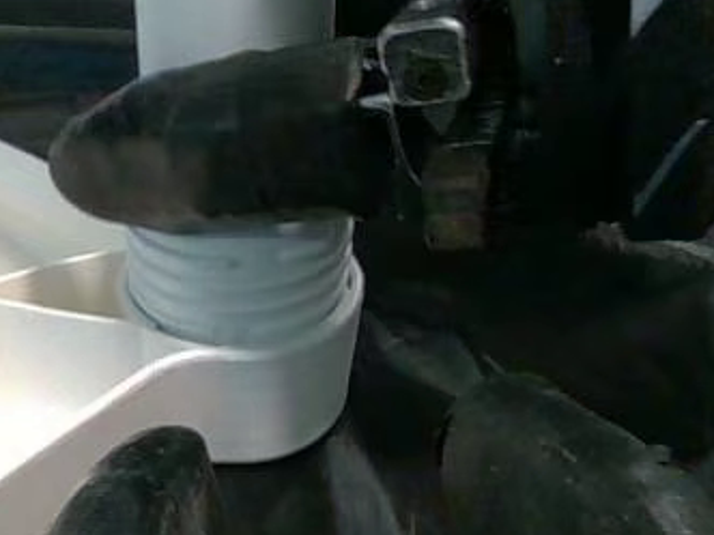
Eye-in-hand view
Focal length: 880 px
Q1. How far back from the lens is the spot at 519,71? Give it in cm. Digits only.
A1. 12.5

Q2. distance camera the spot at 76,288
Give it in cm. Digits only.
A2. 16.9

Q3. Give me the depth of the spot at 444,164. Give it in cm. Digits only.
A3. 12.8

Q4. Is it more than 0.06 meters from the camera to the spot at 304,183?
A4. Yes.

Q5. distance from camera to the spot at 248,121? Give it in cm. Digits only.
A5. 12.7

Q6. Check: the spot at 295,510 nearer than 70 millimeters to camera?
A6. No.

